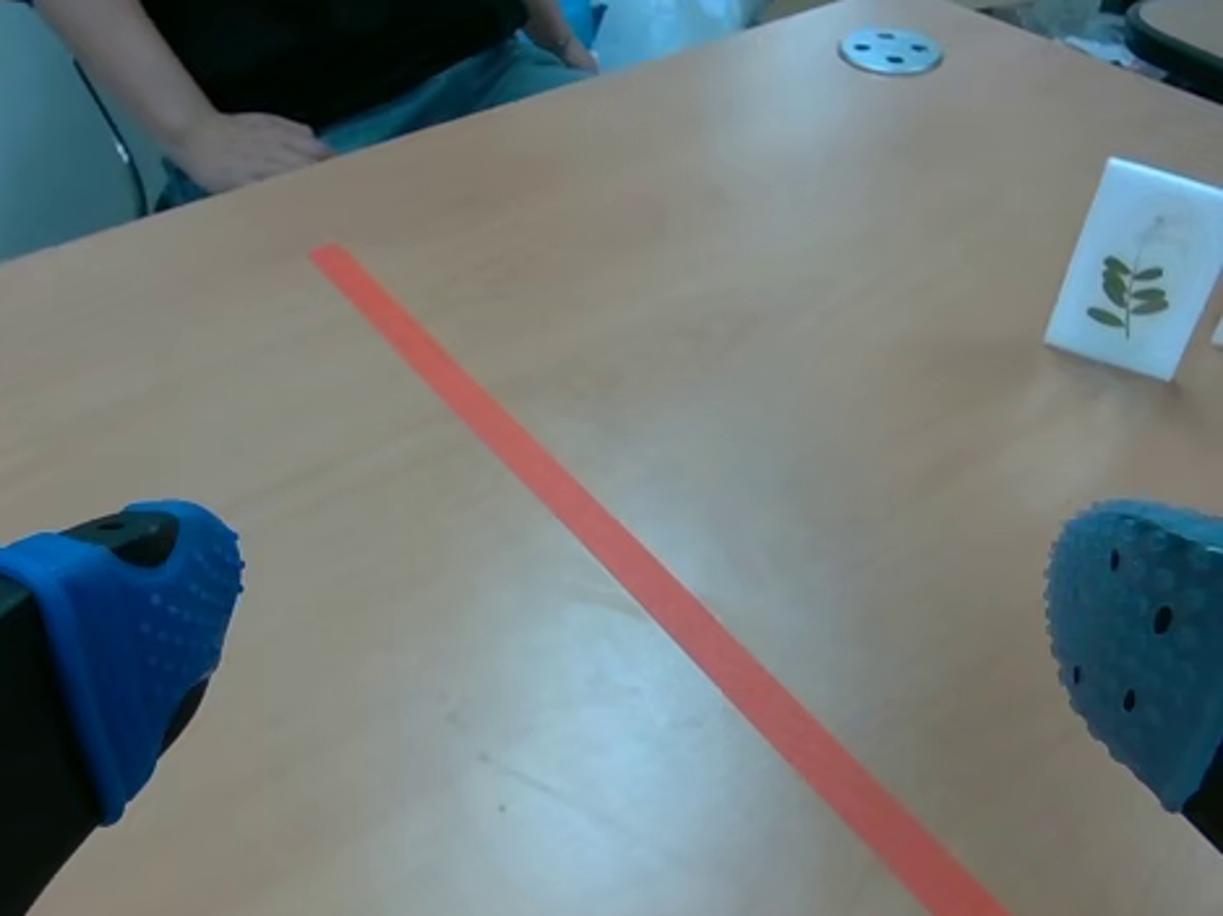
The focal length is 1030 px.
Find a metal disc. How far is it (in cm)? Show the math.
Position in the image: (900, 53)
Endpoints: (840, 50), (942, 50)
Span in the image = 942 - 840 = 102 px
Actual span ≈ 7.9 cm
Depth = focal length * actual span / span in the image = 1030 * 7.9 / 102 = 79.8 cm
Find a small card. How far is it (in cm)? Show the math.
Position in the image: (1161, 230)
Endpoints: (1113, 362), (1181, 179)
Span in the image = sqrt((1181 - 1113)^2 + (362 - 179)^2) = 195 px
Actual span ≈ 9.4 cm
Depth = focal length * actual span / span in the image = 1030 * 9.4 / 195 = 49.7 cm
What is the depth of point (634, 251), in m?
0.594
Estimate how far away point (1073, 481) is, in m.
0.456
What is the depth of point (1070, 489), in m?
0.452
